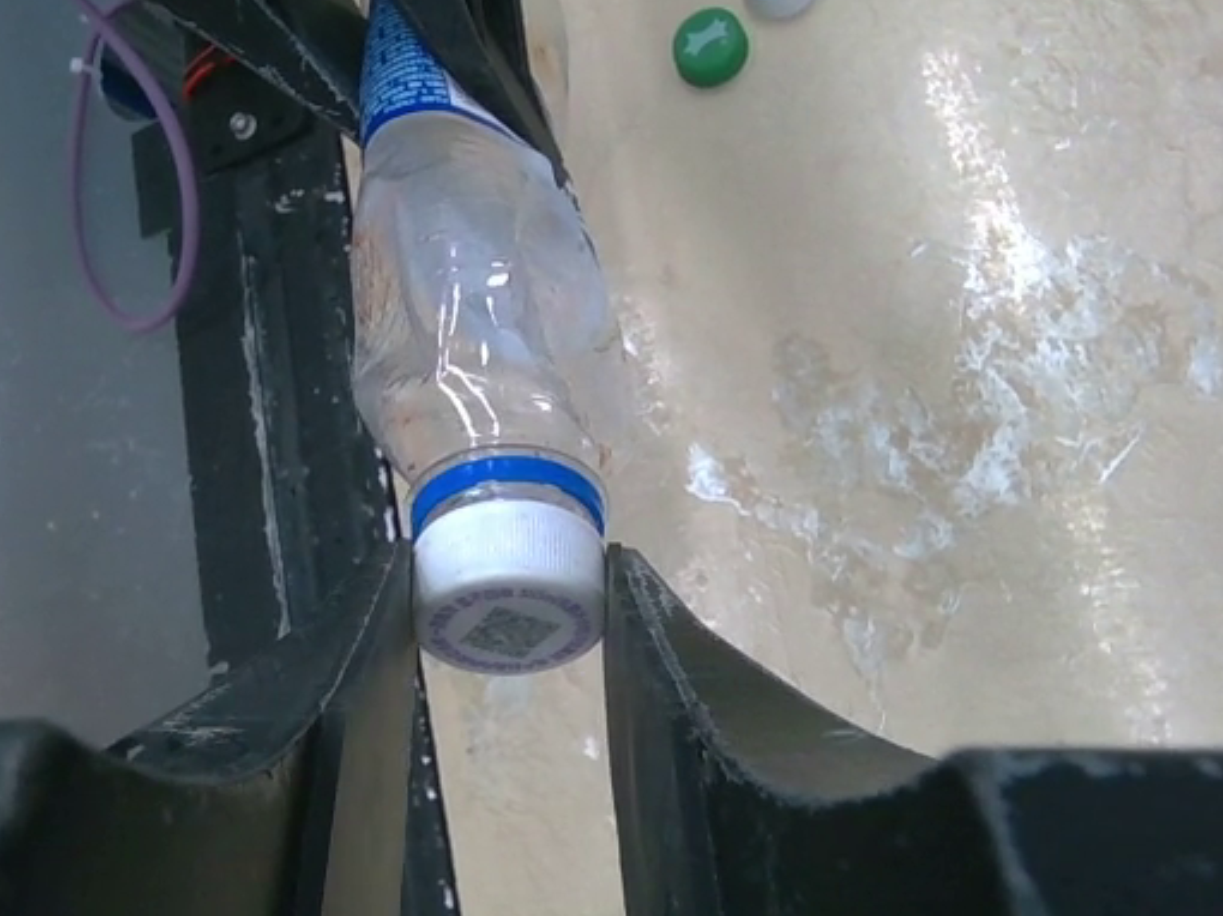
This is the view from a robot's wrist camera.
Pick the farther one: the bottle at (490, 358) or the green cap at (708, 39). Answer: Of the bottle at (490, 358) and the green cap at (708, 39), the one with the larger depth is the green cap.
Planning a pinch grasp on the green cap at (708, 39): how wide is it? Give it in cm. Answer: The estimated width of the green cap at (708, 39) is 3.0 centimeters.
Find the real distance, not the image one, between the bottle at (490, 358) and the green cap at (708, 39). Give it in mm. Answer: The real-world distance between the bottle at (490, 358) and the green cap at (708, 39) is approximately 287 millimeters.
